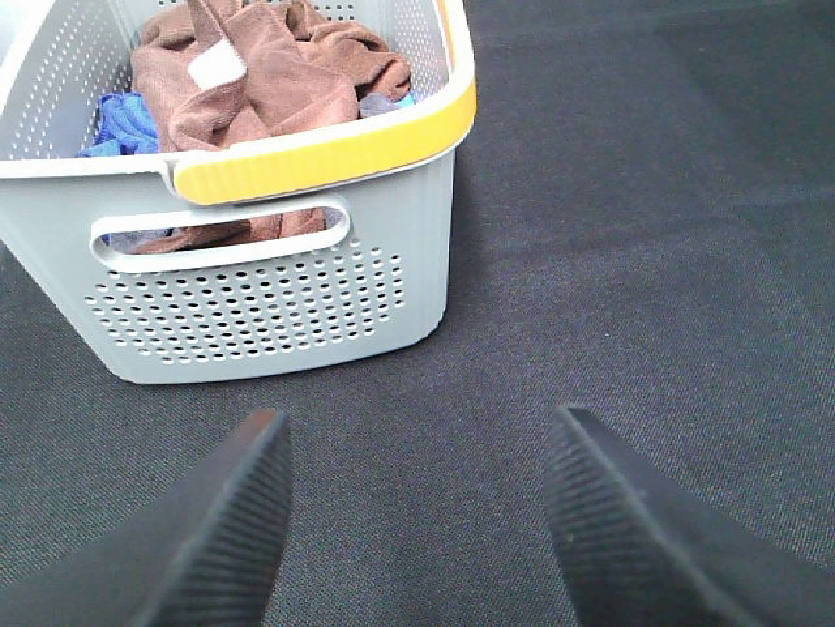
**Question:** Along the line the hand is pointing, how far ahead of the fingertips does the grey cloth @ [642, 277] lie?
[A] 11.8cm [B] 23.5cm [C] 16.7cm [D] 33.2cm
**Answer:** D

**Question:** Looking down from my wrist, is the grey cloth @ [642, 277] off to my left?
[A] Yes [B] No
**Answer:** B

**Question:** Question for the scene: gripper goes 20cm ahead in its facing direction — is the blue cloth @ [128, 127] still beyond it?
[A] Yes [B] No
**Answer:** A

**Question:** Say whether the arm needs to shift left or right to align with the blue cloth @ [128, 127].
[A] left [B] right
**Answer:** A

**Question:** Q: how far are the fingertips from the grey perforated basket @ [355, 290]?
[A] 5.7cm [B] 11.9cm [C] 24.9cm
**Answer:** C

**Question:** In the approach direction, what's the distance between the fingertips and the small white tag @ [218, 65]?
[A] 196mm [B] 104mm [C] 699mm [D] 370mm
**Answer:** D

